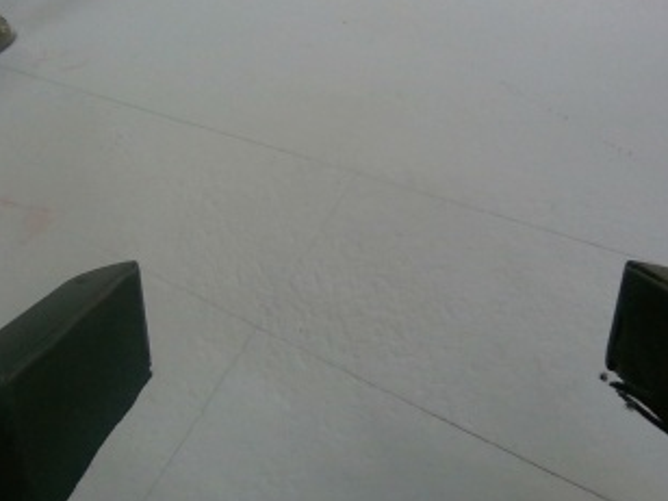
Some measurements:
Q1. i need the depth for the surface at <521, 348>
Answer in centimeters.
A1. Somewhere near 17.9 centimeters.

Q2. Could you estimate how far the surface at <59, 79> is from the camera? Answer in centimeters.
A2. It's roughly 33.5 centimeters from the lens.

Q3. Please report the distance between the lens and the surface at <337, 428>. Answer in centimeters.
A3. It's about 17.5 centimeters away.

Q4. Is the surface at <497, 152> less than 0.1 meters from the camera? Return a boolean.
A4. false

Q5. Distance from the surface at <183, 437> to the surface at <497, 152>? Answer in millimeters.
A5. My estimate is 190 millimeters.

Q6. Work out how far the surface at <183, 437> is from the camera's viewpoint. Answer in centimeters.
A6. Roughly 18.2 centimeters.

